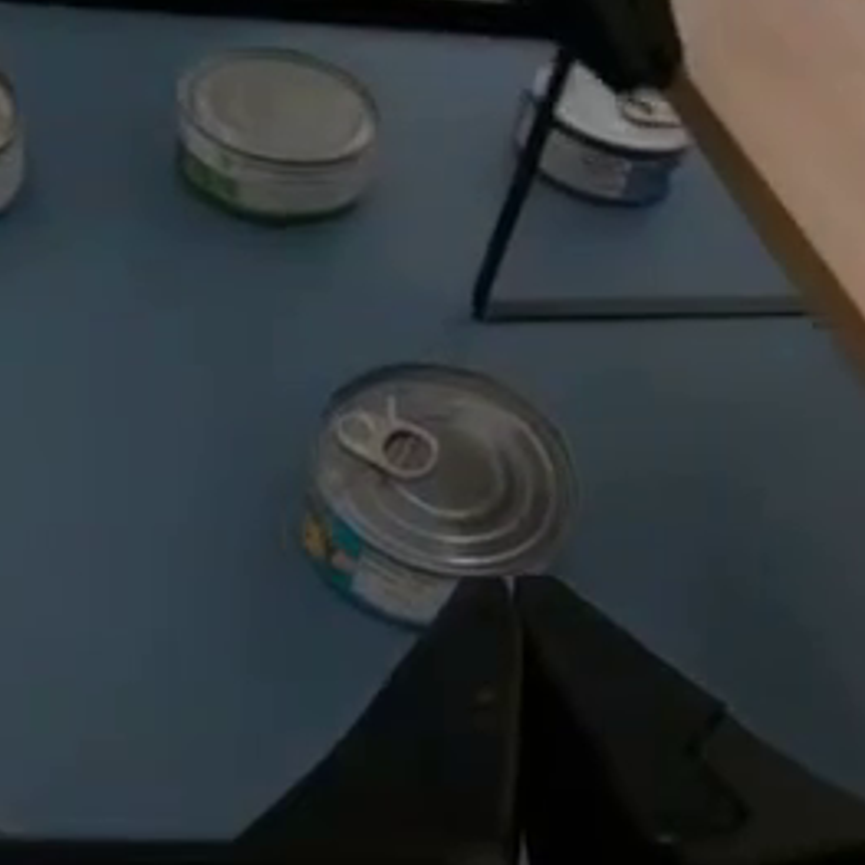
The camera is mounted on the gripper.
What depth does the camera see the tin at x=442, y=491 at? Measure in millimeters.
325 mm

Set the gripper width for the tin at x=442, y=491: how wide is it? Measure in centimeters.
7.8 cm

